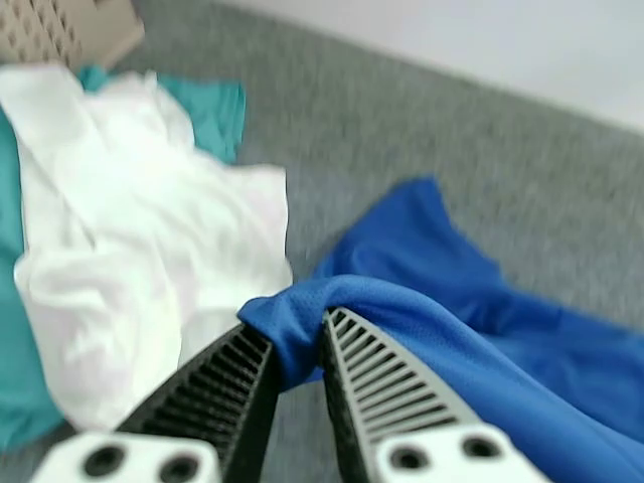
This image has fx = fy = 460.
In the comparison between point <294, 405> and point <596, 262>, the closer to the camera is point <294, 405>.
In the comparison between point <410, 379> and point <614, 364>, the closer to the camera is point <410, 379>.
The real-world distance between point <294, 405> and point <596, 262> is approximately 288mm.
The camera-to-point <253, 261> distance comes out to 373mm.
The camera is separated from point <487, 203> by 416mm.
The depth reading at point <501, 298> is 364mm.
